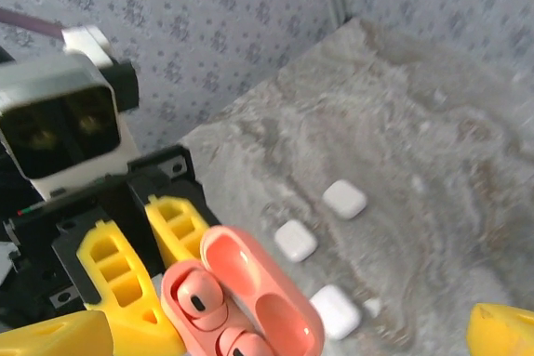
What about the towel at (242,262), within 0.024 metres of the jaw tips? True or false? I don't see any towel in this image.
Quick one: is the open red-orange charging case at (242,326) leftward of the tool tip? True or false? True.
